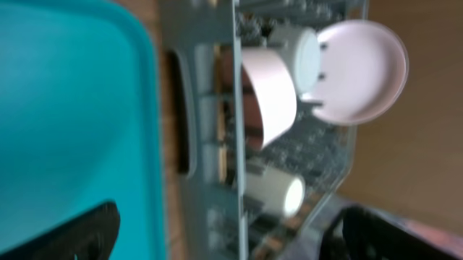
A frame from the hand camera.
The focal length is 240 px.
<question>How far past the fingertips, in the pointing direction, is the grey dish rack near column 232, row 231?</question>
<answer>roughly 5.0 inches</answer>
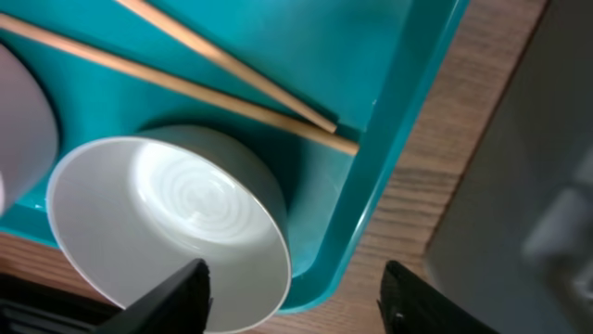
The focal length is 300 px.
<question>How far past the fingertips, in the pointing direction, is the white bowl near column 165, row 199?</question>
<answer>roughly 3.4 inches</answer>
